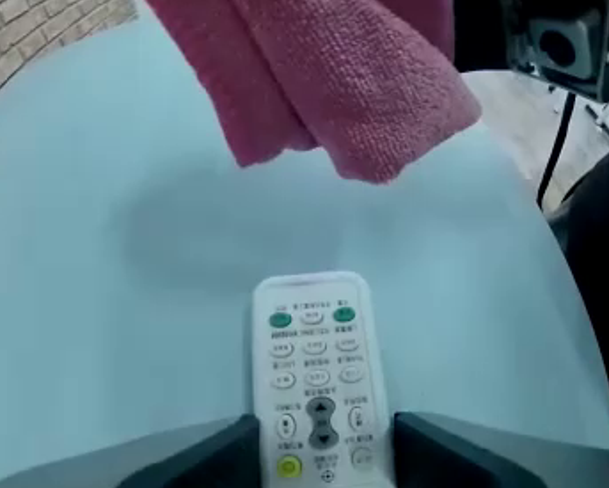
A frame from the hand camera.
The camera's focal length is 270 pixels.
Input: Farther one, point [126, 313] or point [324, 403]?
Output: point [126, 313]
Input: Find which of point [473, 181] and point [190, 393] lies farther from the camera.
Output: point [473, 181]
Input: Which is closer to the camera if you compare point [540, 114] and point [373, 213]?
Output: point [373, 213]
